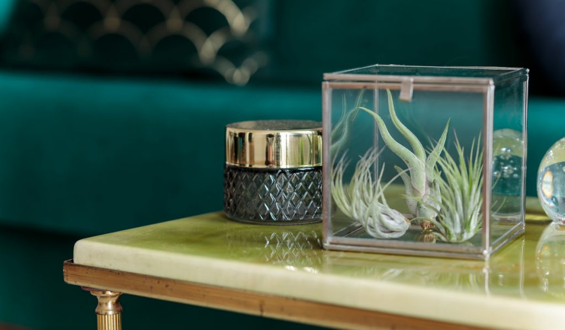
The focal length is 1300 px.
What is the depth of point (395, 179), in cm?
94.0
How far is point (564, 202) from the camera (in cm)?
100.1
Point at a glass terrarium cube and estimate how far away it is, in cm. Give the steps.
Pixel: (424, 160)
Edges: (324, 173), (525, 145)
Size in the image = √((525 - 324)² + (173 - 145)²) = 203 px
True size ≈ 14.5 cm
Distance = focal length × true size / size in the image = 1300 × 14.5 / 203 = 92.9 cm
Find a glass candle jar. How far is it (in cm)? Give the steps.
Pixel: (273, 172)
Edges: (270, 223), (277, 121)
Size in the image = √((277 - 270)² + (223 - 121)²) = 102 px
True size ≈ 8.0 cm
Distance = focal length × true size / size in the image = 1300 × 8.0 / 102 = 102.0 cm
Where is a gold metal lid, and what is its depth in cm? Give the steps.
Pixel: (274, 143)
Edges: (225, 143), (320, 143)
Size in the image = 320 - 225 = 95 px
True size ≈ 7.4 cm
Distance = focal length × true size / size in the image = 1300 × 7.4 / 95 = 101.3 cm
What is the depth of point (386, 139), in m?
0.938
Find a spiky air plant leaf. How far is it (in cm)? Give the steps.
Pixel: (415, 163)
Edges: (386, 89), (435, 216)
Size in the image = √((435 - 386)² + (216 - 89)²) = 136 px
True size ≈ 9.7 cm
Distance = focal length × true size / size in the image = 1300 × 9.7 / 136 = 92.7 cm
